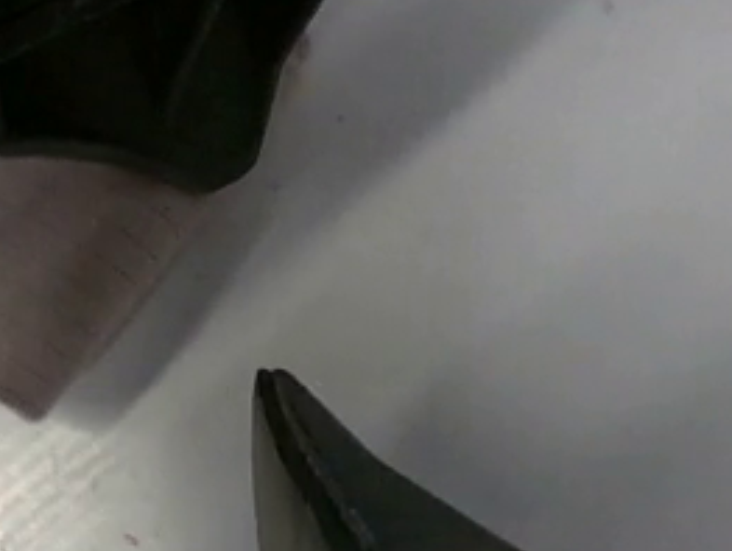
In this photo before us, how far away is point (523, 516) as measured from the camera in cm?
22.0

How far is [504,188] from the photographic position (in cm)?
23.2

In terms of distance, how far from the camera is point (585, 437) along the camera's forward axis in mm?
223

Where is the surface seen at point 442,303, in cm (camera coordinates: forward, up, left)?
(22.7, -0.6, -1.5)

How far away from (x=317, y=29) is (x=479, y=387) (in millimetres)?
83

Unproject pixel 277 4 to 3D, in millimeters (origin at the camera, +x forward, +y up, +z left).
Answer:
(172, 43, 14)

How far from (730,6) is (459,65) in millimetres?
56

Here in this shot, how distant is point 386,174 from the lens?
232mm

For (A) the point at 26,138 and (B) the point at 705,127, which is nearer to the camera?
(A) the point at 26,138

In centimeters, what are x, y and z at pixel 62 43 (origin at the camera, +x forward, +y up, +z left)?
(14.4, 3.2, 4.1)

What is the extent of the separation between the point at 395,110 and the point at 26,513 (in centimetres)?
11.3

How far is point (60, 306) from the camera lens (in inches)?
7.34

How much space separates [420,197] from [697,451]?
0.072 meters

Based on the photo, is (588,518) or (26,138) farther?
(588,518)

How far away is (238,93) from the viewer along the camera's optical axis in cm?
18.7

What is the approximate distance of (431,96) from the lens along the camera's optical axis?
23.6cm

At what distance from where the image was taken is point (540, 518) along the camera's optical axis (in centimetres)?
22.0

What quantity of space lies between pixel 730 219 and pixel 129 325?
12.2 cm

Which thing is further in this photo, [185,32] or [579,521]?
[579,521]

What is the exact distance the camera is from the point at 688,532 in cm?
22.0

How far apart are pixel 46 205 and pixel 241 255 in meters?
0.051
